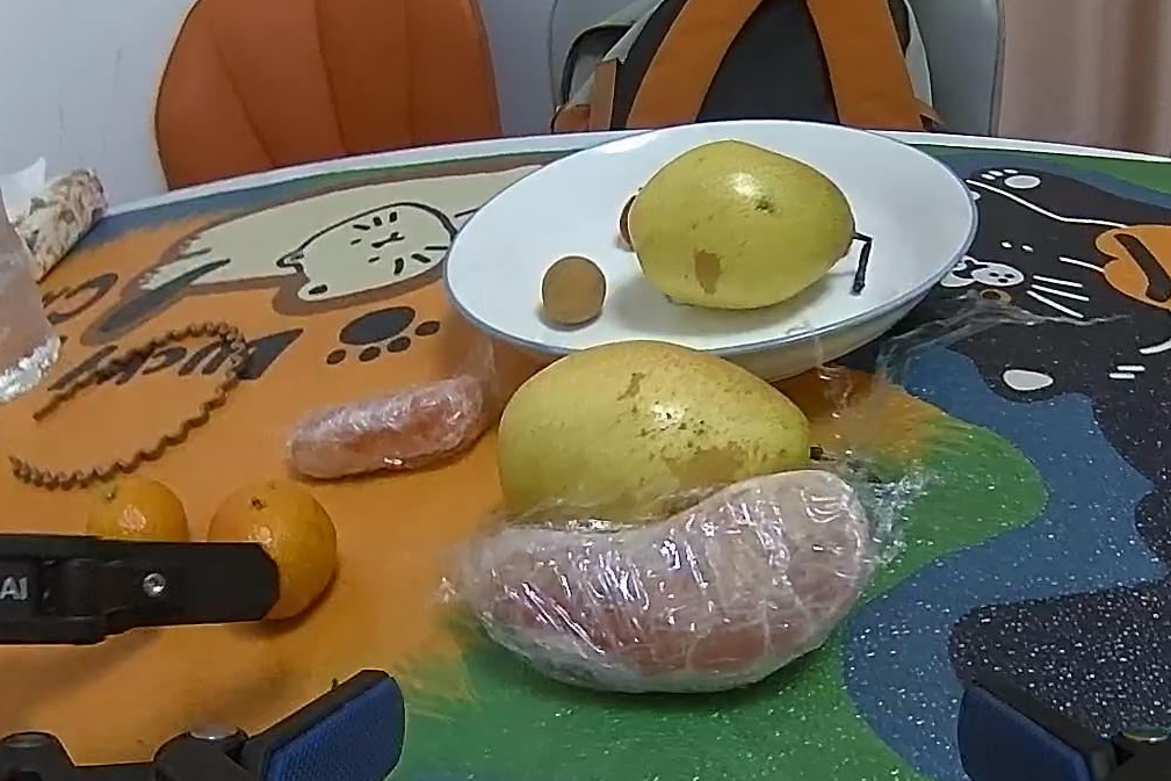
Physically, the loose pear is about 3.2 inches in length.
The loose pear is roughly 1.8 inches across.
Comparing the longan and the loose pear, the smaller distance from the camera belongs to the loose pear.
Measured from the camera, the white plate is 12.6 inches away.
